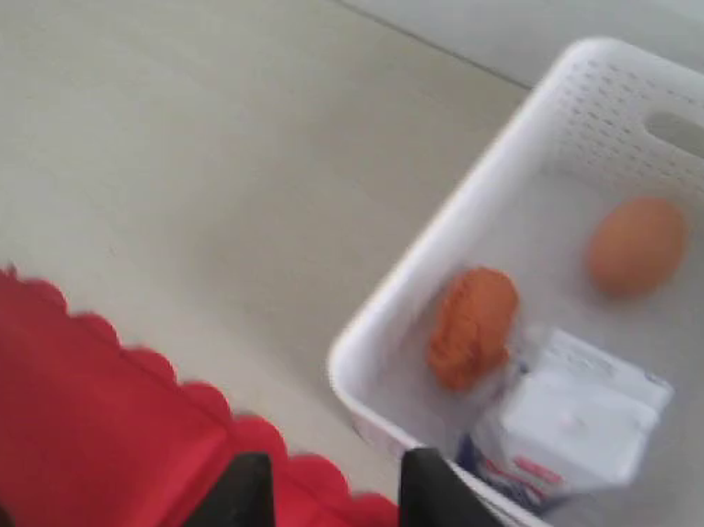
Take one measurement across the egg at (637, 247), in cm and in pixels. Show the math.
Actual size ≈ 4.3 cm
Edge pixels: (606, 216), (668, 279)
Apparent size = √((668 - 606)² + (279 - 216)²) = 88 px
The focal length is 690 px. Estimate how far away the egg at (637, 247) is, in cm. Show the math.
Depth = focal length × actual size / apparent size = 690 × 4.3 / 88 = 33.7 cm
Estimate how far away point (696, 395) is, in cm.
34.2
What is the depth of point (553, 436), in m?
0.234
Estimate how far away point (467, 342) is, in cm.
32.8
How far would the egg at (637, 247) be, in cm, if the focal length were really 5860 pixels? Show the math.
Depth = focal length × actual size / apparent size = 5860 × 4.3 / 88 = 286.3 cm
